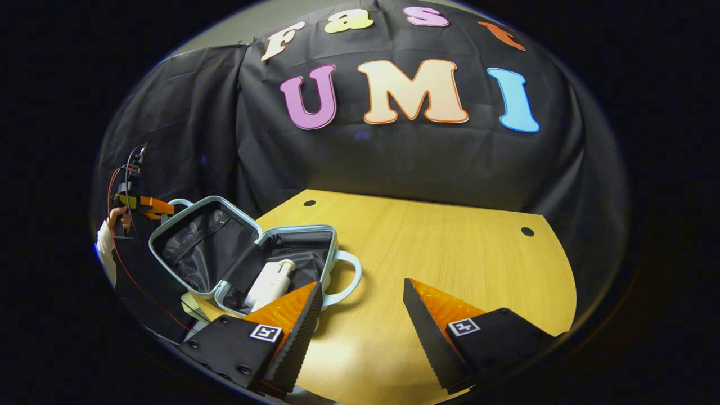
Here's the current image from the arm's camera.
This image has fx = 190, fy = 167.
Depth-wise, of the surface at column 350, row 314 and the surface at column 360, row 106, the nearer is the surface at column 350, row 314.
Looking through the camera, the surface at column 304, row 205 is about 31.5 inches away.
The surface at column 382, row 212 has a depth from the camera of 26.4 inches.
In camera coordinates, the surface at column 424, row 296 has a depth of 4.2 inches.
When the surface at column 457, row 90 and the surface at column 229, row 121 are compared by distance to the camera, the closer is the surface at column 457, row 90.
Measured point to point, the surface at column 382, row 212 and the surface at column 304, row 205 are 14.4 inches apart.
